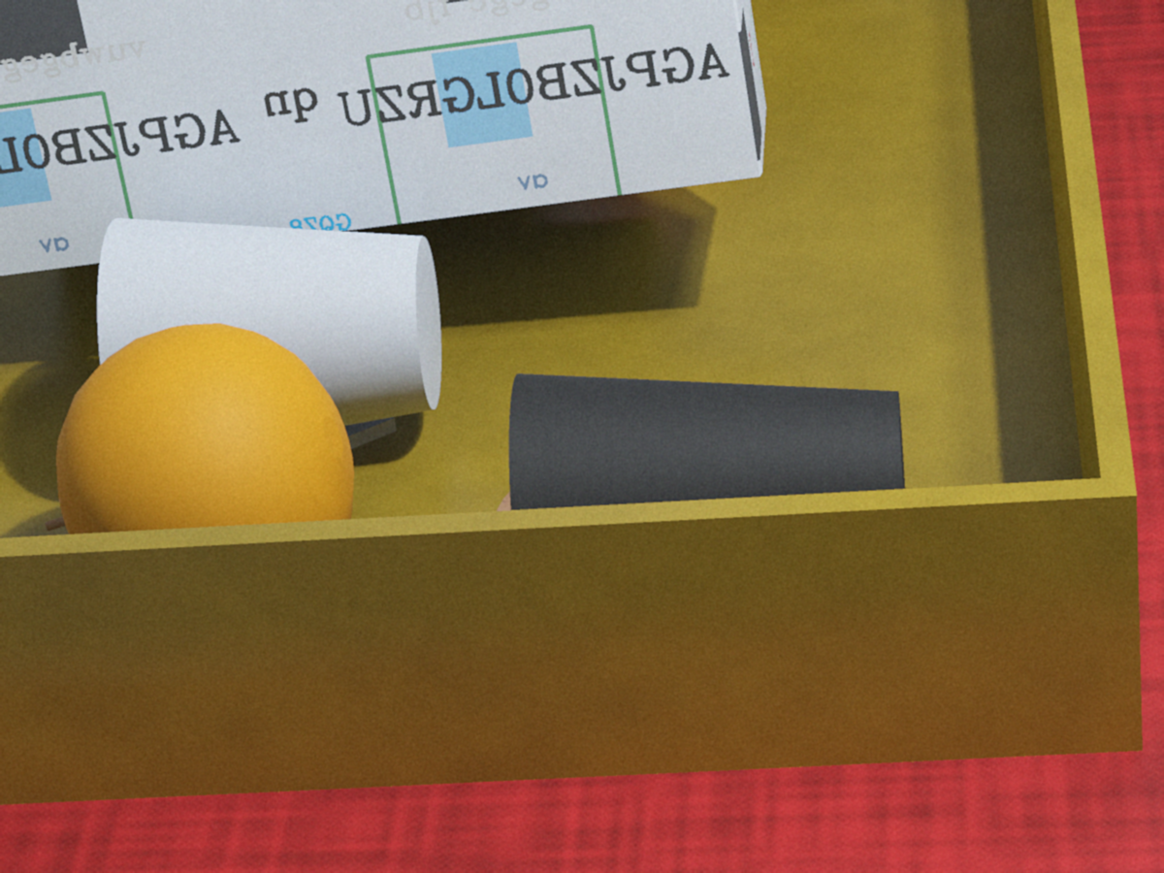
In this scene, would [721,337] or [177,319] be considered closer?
[177,319]

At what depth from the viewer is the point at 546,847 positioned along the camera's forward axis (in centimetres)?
90.1

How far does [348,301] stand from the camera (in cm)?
100.6

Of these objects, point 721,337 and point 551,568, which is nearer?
point 551,568

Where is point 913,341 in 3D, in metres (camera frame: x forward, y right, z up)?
(1.063, 0.093, 0.027)

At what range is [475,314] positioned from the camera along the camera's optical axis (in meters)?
1.099

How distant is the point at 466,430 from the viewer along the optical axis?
104.9 cm

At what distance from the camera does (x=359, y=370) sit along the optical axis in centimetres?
100.9

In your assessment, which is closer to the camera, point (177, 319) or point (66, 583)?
point (66, 583)

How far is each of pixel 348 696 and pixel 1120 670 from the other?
0.185 metres

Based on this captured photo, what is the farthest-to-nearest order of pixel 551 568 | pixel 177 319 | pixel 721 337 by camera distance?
pixel 721 337 > pixel 177 319 > pixel 551 568

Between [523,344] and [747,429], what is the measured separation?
0.170 m

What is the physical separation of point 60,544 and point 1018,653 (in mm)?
228

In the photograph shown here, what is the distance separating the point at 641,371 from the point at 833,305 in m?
0.061

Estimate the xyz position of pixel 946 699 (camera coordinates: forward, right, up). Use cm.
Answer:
(90.3, 8.7, -6.3)

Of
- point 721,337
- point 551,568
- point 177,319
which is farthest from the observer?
point 721,337

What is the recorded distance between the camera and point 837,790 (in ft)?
2.979

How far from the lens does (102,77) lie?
1040 millimetres

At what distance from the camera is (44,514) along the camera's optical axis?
1.035 metres

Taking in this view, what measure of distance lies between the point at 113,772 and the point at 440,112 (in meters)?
0.217

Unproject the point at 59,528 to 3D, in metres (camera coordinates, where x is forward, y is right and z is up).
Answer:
(1.029, -0.142, -0.025)

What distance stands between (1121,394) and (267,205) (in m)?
0.269

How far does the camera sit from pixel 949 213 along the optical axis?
3.670ft
